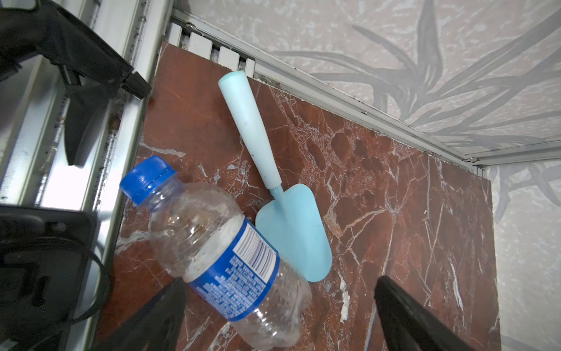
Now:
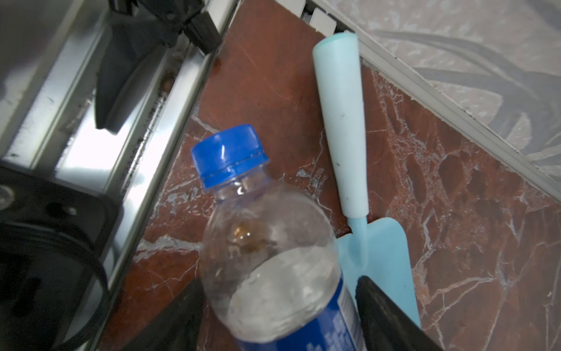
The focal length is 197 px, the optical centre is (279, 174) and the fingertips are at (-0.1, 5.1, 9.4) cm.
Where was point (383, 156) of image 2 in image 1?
[289, 143]
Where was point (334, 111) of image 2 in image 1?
[240, 121]
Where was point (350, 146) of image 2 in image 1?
[256, 142]
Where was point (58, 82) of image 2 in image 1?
[28, 138]
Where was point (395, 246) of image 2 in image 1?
[306, 202]
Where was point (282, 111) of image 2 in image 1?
[207, 126]
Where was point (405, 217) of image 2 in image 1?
[313, 181]
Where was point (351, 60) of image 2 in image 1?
[244, 88]
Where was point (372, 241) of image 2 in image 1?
[289, 202]
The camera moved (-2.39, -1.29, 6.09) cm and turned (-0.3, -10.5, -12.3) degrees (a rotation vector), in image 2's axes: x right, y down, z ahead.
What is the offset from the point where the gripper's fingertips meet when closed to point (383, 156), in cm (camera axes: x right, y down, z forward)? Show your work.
Match in image 1: (289, 143)
Lens distortion: small
Without the rotation = (289, 143) rotated by (0.3, 10.5, 12.3) degrees = (332, 148)
Disparity in x = 332 − 383 = -51 px
Pixels from centre = 332 − 279 = 53 px
Depth = (focal length × move right − pixels from centre × move ahead) / disparity = (197 × (-2.39) − 53 × 6.09) / (-51) = (-470.83 − 322.77) / (-51) = -793.6 / (-51) = 15.6 cm
Right of the camera = (x − centre x) × depth / focal length = (383 − 279) × 15.6 / 197 = 8.2 cm
Down from the camera = (y − centre y) × depth / focal length = (156 − 174) × 15.6 / 197 = -1.4 cm
Offset = (right, down, depth) − fingertips = (8.2, -1.4, 15.6) − (-0.1, 5.1, 9.4) = (8.3, -6.5, 6.2) cm
If I closed now, would that point be between the fingertips? no
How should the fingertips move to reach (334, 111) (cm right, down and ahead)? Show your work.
Match in image 1: (240, 121)
Lens distortion: small
Without the rotation = (240, 121) rotated by (0.3, 10.5, 12.3) degrees = (288, 117)
Disparity in x = 288 − 334 = -46 px
Pixels from centre = 288 − 279 = 9 px
Depth = (focal length × move right − pixels from centre × move ahead) / disparity = (197 × (-2.39) − 9 × 6.09) / (-46) = (-470.83 − 54.81) / (-46) = -525.64 / (-46) = 11.4 cm
Right of the camera ≈ 3.2 cm
Down from the camera ≈ -3.4 cm
Offset = (right, down, depth) − fingertips = (3.2, -3.4, 11.4) − (-0.1, 5.1, 9.4) = (3.3, -8.5, 2.0) cm
If I closed now, would that point be between the fingertips? no
